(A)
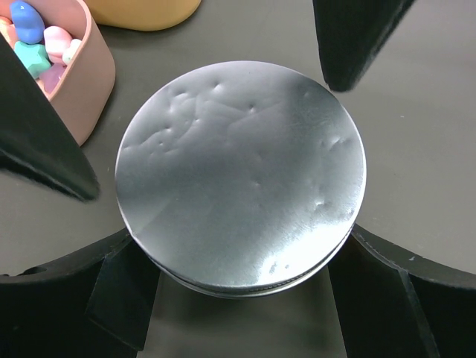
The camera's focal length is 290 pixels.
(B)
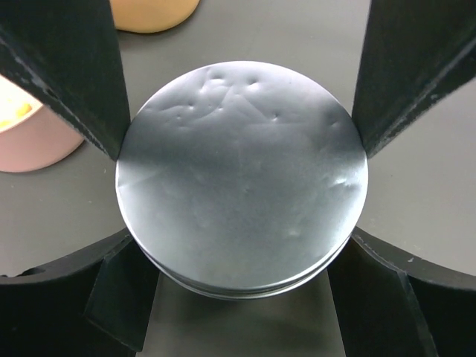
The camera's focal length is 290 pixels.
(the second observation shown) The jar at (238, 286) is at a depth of 8cm.
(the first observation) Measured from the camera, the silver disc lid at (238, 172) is 9cm away.
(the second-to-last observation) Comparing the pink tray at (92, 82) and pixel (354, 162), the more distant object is the pink tray at (92, 82).
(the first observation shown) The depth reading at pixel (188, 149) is 9cm.
